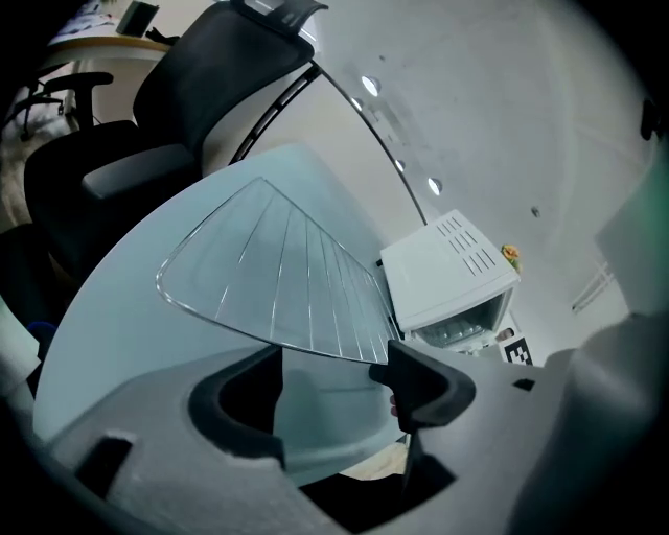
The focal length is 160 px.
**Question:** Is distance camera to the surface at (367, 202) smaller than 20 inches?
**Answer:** no

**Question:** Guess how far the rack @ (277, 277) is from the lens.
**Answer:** about 6.0 inches

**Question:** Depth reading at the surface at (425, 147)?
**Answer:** about 150.2 inches

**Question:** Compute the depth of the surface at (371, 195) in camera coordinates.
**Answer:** about 27.5 inches

